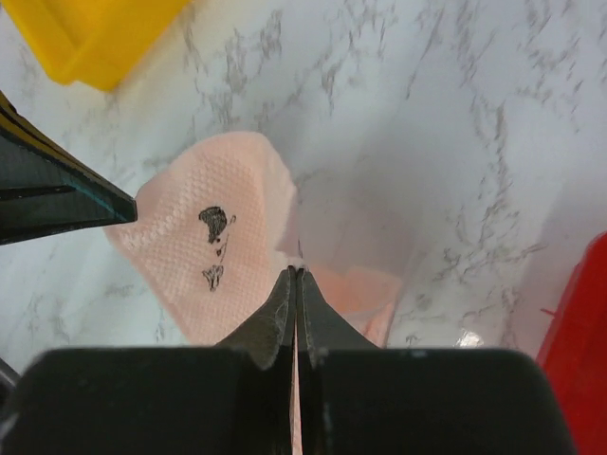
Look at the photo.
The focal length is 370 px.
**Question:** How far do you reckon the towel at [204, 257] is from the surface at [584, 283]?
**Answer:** 21.9 centimetres.

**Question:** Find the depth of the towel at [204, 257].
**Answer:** 24.2 centimetres.

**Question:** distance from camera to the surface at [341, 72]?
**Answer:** 33.5 centimetres.

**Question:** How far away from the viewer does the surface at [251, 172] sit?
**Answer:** 22.7 centimetres.

